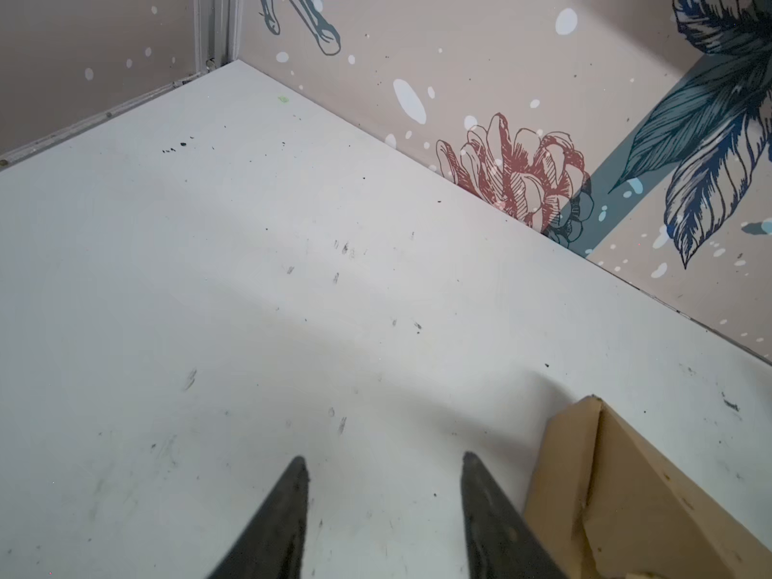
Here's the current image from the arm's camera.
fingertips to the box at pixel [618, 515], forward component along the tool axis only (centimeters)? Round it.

5 cm

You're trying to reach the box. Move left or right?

Right

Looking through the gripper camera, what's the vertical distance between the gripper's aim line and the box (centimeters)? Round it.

Down 10 cm

